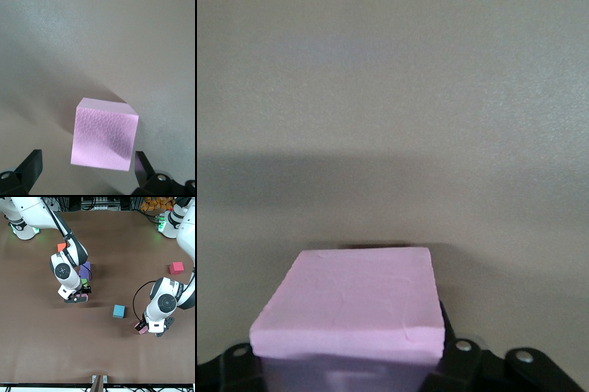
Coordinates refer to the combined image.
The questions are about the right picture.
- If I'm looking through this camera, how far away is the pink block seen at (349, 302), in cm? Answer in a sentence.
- In this image, the depth of the pink block seen at (349, 302) is roughly 11.3 centimetres.
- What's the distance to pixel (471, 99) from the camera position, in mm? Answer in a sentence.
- Measured from the camera, pixel (471, 99) is 158 millimetres away.
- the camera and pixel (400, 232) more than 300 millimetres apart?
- No.
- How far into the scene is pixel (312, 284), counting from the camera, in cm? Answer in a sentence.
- The estimated depth of pixel (312, 284) from the camera is 12.5 centimetres.
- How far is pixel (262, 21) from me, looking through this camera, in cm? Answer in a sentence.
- From the lens, pixel (262, 21) is about 16.2 centimetres away.
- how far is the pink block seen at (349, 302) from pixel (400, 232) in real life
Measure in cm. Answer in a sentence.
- The estimated distance from the pink block seen at (349, 302) to pixel (400, 232) is 6.5 centimetres.
